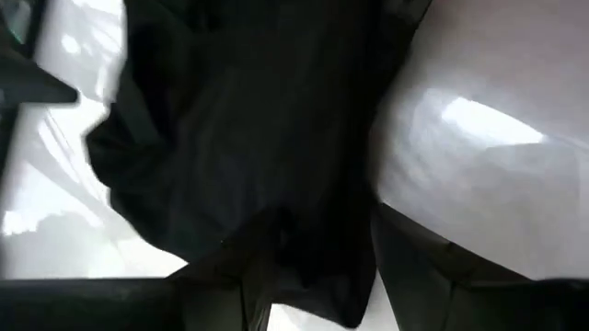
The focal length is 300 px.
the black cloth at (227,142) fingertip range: 8 centimeters
